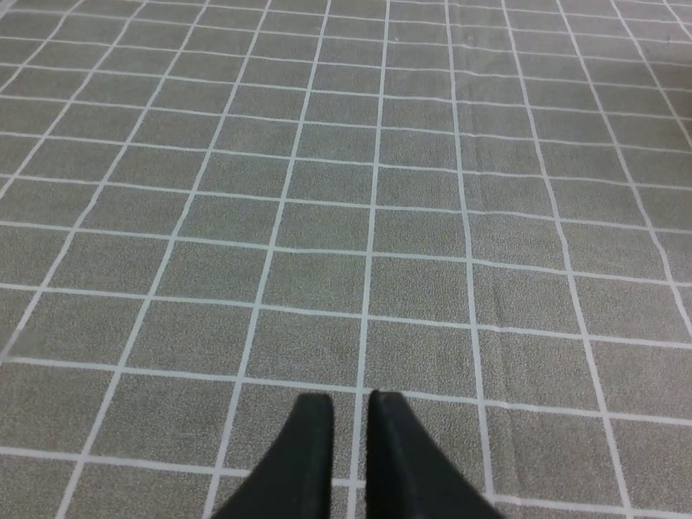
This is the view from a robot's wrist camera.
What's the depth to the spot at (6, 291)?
Depth: 0.276 meters.

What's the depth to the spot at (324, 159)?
Depth: 0.367 meters.

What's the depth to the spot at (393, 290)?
Depth: 0.296 meters.

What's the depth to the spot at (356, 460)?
Depth: 0.231 meters.

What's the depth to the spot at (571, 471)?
Depth: 0.235 meters.

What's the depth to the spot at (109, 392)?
Depth: 0.243 meters.

